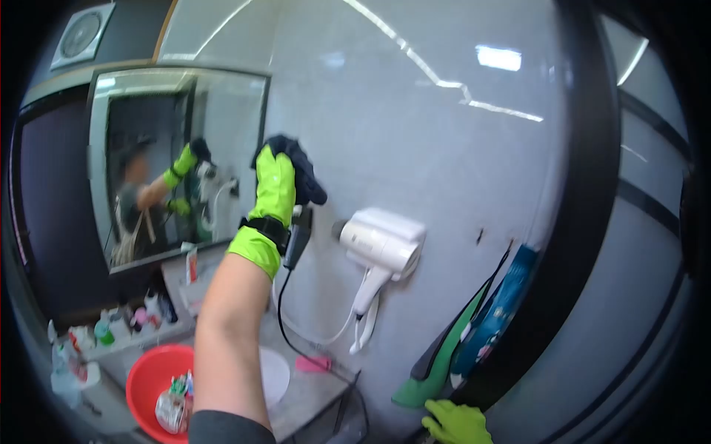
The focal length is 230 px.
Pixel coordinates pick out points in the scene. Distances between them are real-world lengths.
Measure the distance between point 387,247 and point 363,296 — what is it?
129mm

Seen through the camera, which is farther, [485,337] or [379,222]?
[379,222]

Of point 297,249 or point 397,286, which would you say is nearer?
point 297,249

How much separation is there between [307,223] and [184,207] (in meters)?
0.968

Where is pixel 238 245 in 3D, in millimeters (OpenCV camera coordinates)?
(-151, 34, 281)

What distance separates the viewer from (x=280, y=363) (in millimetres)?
675

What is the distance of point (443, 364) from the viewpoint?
38.5cm

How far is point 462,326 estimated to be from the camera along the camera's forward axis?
1.227ft

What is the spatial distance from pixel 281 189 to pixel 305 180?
0.048 meters

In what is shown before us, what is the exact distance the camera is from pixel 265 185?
343mm

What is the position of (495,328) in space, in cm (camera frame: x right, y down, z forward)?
(24.3, 18.3, 29.4)

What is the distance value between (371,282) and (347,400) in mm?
692

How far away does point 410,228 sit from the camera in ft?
1.313

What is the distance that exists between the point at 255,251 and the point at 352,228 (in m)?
0.206

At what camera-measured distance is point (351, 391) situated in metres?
0.702

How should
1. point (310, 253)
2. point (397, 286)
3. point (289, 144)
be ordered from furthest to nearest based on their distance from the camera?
point (310, 253)
point (397, 286)
point (289, 144)

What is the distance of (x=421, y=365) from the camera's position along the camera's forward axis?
1.377 feet

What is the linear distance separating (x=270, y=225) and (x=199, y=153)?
84.6cm

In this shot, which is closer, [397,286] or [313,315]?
[397,286]

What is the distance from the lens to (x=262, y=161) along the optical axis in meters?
0.361

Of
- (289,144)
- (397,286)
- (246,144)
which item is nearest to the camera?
(289,144)

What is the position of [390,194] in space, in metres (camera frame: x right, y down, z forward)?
(0.082, -0.051, 0.462)

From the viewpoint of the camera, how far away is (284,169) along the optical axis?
35.8cm
